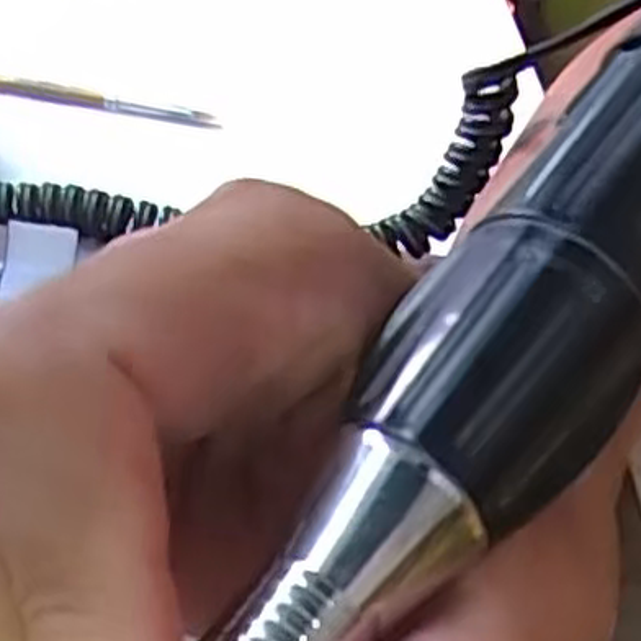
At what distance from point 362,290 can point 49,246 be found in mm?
176

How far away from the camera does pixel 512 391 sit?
0.399 ft

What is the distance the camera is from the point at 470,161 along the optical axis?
30.3 cm

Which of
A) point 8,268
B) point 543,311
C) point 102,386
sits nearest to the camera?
point 102,386

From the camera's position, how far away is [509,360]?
12.3cm

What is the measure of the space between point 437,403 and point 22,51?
51.1 centimetres

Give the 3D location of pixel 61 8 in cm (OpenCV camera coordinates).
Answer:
(-13.5, -16.3, 56.1)

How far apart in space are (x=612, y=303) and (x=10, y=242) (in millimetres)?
205

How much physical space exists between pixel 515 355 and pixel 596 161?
0.094 ft

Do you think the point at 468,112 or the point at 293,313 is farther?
the point at 468,112

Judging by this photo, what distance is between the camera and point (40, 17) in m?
0.559

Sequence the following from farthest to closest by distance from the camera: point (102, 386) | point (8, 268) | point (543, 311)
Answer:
point (8, 268) → point (543, 311) → point (102, 386)

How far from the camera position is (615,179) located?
13.3 centimetres

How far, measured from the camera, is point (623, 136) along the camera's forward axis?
138mm

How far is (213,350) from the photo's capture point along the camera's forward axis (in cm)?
11.9

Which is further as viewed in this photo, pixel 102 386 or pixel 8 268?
pixel 8 268

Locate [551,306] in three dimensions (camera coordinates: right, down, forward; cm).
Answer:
(2.6, -0.2, 12.6)

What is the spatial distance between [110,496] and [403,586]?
3.4cm

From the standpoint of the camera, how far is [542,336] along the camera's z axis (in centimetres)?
12.4

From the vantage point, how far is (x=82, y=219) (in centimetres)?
32.3

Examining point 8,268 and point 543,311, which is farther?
point 8,268

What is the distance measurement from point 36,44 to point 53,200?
284 mm

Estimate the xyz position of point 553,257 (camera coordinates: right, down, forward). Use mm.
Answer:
(26, -7, 128)
